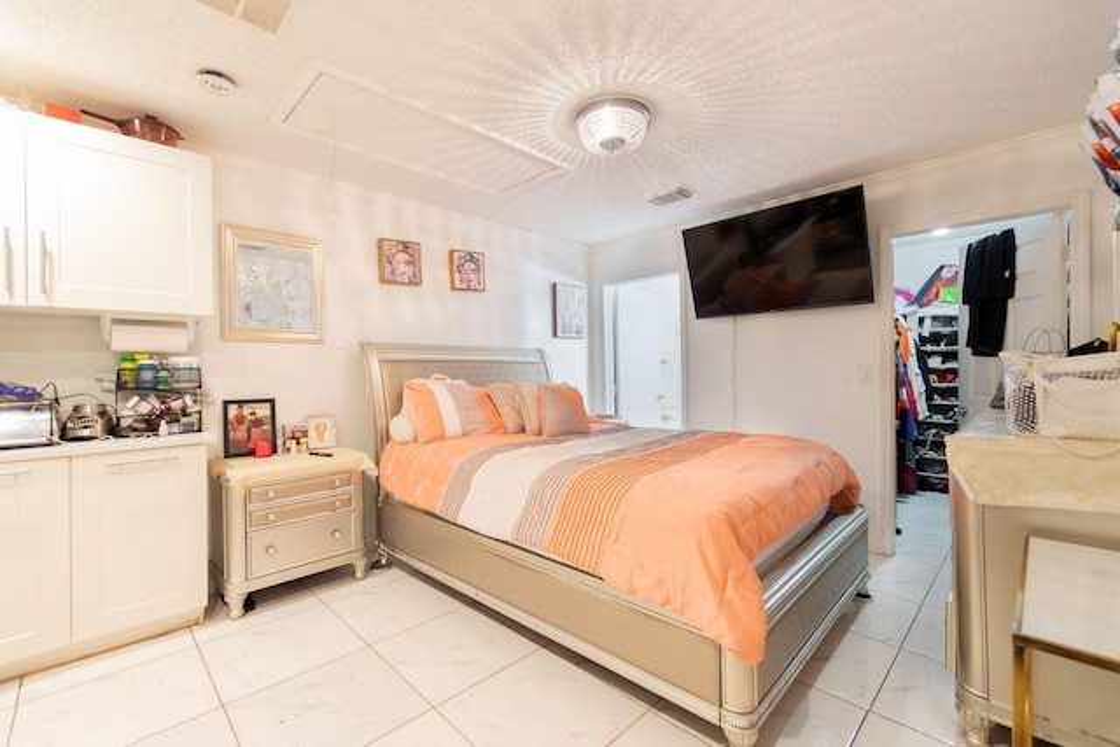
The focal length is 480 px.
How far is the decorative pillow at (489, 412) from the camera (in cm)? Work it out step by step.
Opposite edges: (478, 386), (497, 434)
True size ≈ 35.2 cm
Size in the image = √((497 - 478)² + (434 - 386)²) = 52 px
Distance from the camera = focal length × true size / size in the image = 480 × 35.2 / 52 = 324.9 cm
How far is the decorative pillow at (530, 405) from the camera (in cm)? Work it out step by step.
Opposite edges: (527, 382), (530, 435)
True size ≈ 35.1 cm
Size in the image = √((530 - 527)² + (435 - 382)²) = 53 px
Distance from the camera = focal length × true size / size in the image = 480 × 35.1 / 53 = 317.9 cm
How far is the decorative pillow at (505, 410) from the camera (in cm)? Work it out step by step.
Opposite edges: (499, 382), (514, 433)
True size ≈ 35.7 cm
Size in the image = √((514 - 499)² + (433 - 382)²) = 53 px
Distance from the camera = focal length × true size / size in the image = 480 × 35.7 / 53 = 323.3 cm
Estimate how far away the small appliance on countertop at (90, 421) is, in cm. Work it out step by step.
Opposite edges: (61, 424), (113, 424)
True size ≈ 23.8 cm
Size in the image = 113 - 61 = 52 px
Distance from the camera = focal length × true size / size in the image = 480 × 23.8 / 52 = 219.7 cm
